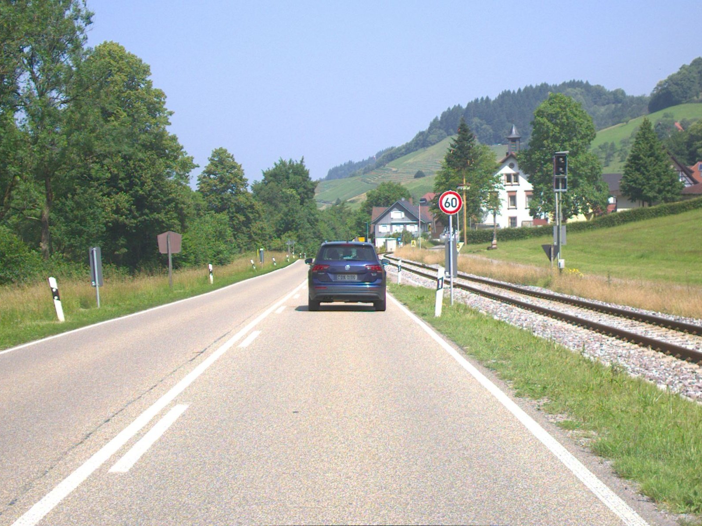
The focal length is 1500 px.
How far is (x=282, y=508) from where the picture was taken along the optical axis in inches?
350

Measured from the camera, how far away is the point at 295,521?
8485 mm

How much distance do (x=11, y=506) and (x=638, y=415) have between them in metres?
6.72

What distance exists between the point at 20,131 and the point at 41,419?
68398mm

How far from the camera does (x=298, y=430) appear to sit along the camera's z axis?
12.7 m

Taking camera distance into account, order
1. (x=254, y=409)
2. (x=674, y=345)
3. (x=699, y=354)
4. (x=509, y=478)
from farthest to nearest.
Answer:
(x=674, y=345)
(x=699, y=354)
(x=254, y=409)
(x=509, y=478)

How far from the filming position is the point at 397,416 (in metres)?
13.8

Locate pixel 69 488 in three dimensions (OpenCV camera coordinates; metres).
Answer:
(-1.81, 1.44, 9.72)

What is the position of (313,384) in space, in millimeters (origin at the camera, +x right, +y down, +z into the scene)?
(-419, 1364, 16957)

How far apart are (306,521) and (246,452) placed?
2894 millimetres

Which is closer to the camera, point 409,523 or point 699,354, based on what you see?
point 409,523

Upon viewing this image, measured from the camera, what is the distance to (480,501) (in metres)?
9.23

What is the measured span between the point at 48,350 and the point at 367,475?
14.9 metres

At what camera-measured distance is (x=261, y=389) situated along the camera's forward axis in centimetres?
1638

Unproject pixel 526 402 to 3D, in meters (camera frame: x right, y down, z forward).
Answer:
(1.75, 1.38, 14.95)

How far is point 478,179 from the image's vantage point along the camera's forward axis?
37939 millimetres

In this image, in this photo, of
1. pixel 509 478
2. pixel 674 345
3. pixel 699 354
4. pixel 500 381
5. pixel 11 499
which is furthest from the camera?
pixel 674 345

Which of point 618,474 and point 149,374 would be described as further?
point 149,374

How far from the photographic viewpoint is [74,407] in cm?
1469

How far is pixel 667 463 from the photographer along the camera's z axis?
1053cm

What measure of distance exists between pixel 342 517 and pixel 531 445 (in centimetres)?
348

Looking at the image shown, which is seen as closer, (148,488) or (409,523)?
(409,523)

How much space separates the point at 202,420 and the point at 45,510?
470 centimetres
